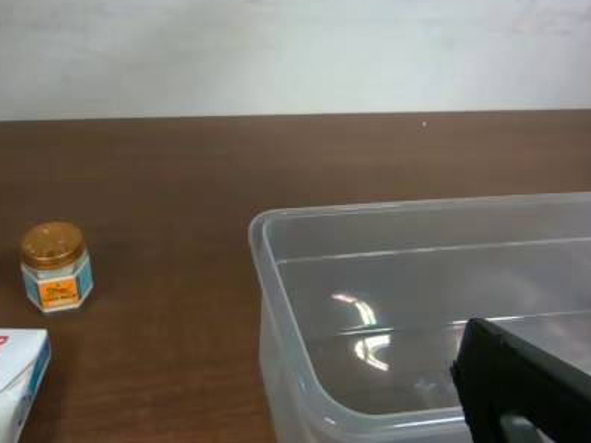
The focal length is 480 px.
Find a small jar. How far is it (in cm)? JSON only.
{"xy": [57, 266], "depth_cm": 30.5}
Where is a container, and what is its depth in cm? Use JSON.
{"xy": [569, 265], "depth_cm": 33.0}
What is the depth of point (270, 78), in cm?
62.1
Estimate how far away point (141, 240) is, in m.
0.399
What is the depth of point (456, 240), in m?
0.297
